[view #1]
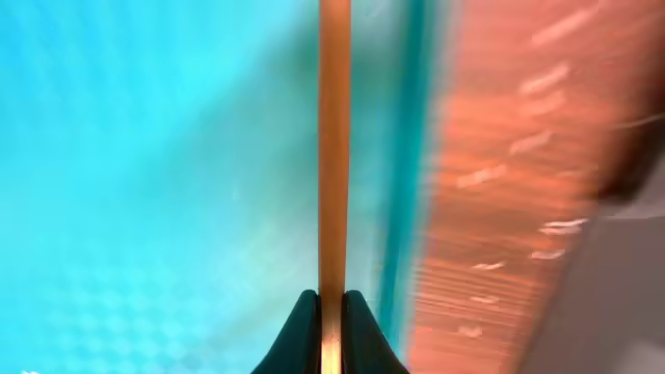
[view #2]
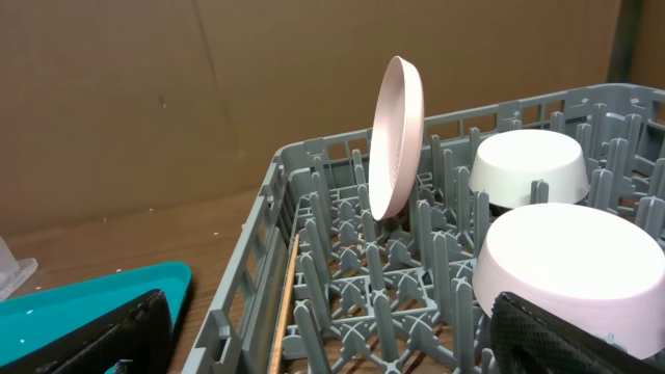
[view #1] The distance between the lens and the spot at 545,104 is 14.8 cm.
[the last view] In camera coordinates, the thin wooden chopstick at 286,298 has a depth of 33.2 cm.
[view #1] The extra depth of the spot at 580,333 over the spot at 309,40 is 3.9 cm.
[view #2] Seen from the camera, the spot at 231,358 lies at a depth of 22.4 cm.
